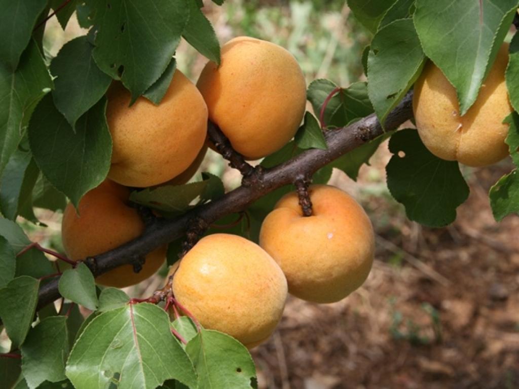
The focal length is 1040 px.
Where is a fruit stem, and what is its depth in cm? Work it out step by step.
Location: (233, 156)
Edges: (207, 126), (257, 182)
Size in the image = √((257 - 207)² + (182 - 126)²) = 75 px
Physical size ≈ 3.4 cm
Distance = focal length × physical size / size in the image = 1040 × 3.4 / 75 = 47.1 cm
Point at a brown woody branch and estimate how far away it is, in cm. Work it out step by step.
Location: (243, 193)
Edges: (38, 302), (411, 100)
Size in the image = √((411 - 38)² + (302 - 100)²) = 424 px
Physical size ≈ 19.7 cm
Distance = focal length × physical size / size in the image = 1040 × 19.7 / 424 = 48.3 cm
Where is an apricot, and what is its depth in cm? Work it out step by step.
Location: (468, 127)
Edges: (413, 99), (507, 131)
Size in the image = √((507 - 413)² + (131 - 99)²) = 99 px
Physical size ≈ 4.0 cm
Distance = focal length × physical size / size in the image = 1040 × 4.0 / 99 = 42.0 cm
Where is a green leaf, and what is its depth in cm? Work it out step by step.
Location: (71, 148)
Edges: (45, 96), (91, 188)
Size in the image = √((91 - 45)² + (188 - 96)²) = 103 px
Physical size ≈ 4.3 cm
Distance = focal length × physical size / size in the image = 1040 × 4.3 / 103 = 43.4 cm
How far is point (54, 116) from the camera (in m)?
0.438
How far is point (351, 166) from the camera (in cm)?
54.7
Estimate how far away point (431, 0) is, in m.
0.407
